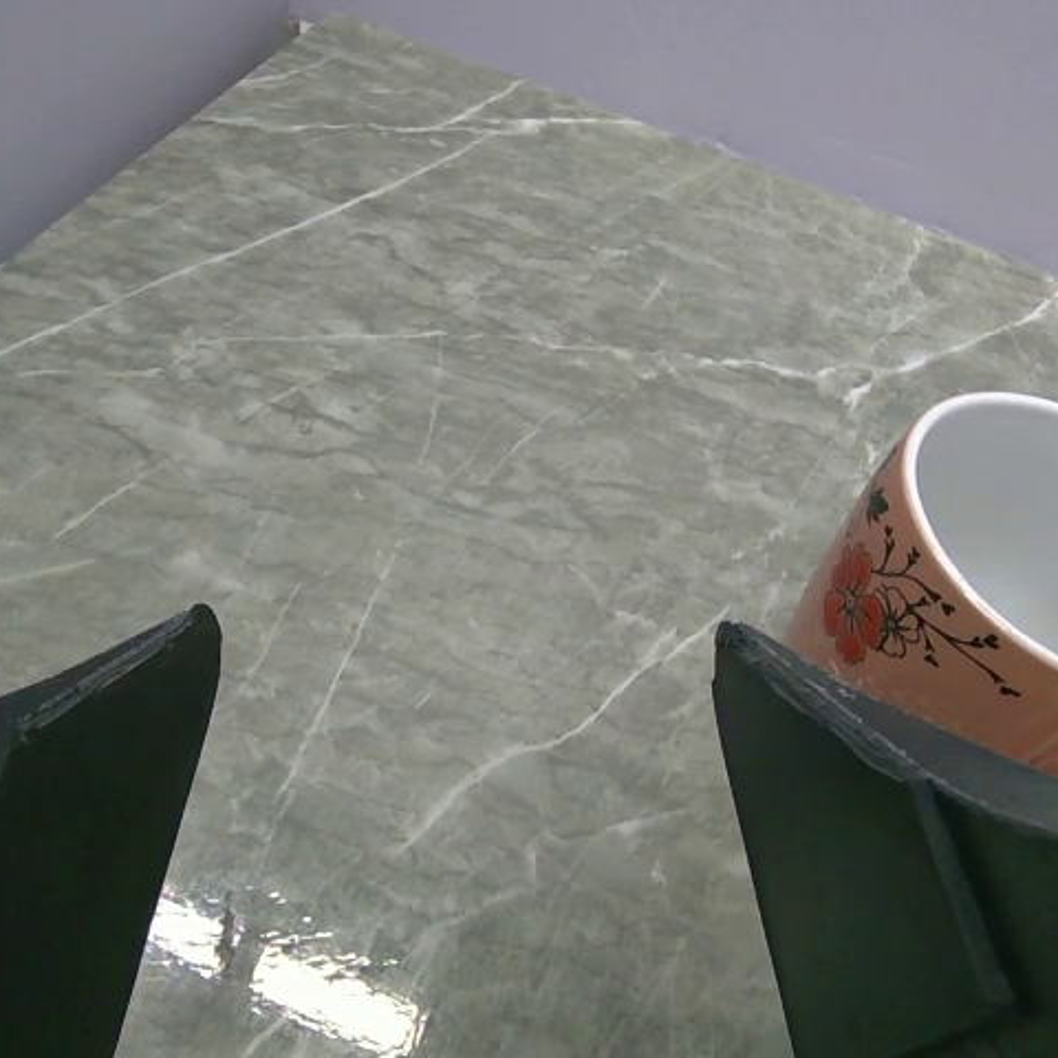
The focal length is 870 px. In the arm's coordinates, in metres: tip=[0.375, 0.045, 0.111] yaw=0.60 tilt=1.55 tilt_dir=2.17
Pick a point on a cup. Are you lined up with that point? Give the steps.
Cup: at (1008, 589)
Where the gripper would land if lowered vertically: (406, 831)
Gap right in the image ≈ 0.153 m
Gap up in the image ≈ 0.058 m
Image right, in the arm's axes = (cos(yaw), sin(yaw)) = (cos(0.60), sin(0.60)) = (0.825, 0.565)
Image up, in the arm's axes = (-sin(yaw), cos(yaw)) = (-0.565, 0.825)
Move = gap right · image right + gap up · image up = 0.153 · (0.825, 0.565) + 0.058 · (-0.565, 0.825) = (0.093, 0.134) m
New position = tip + move = (0.375, 0.045) + (0.093, 0.134) = (0.468, 0.179) m
Distance to move = √(0.093² + 0.134²) = 0.163 m
Lined up (within 0.02 m)? 0.163 ≥ 0.02, so no
